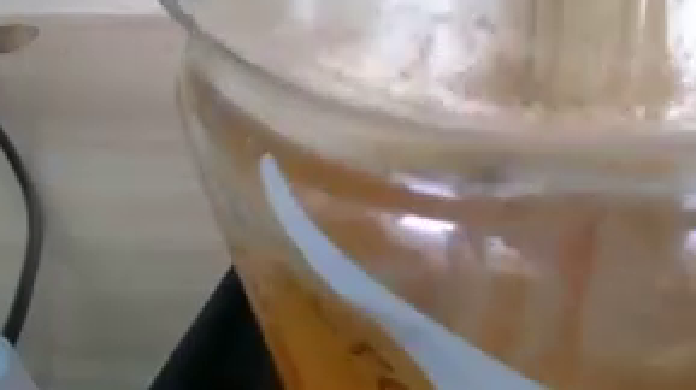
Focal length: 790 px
1. Quick one: point (42, 114) nearer the lens than point (145, 229)?
[a] No
[b] Yes
[a] No
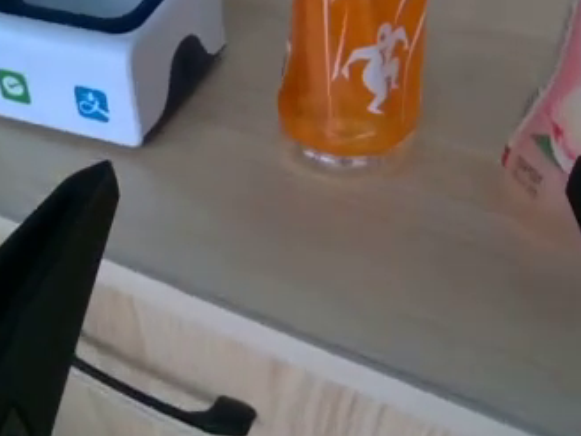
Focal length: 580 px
2. Quick one: point (544, 176) nearer the lens than point (475, 376)?
[a] No
[b] Yes
[a] No
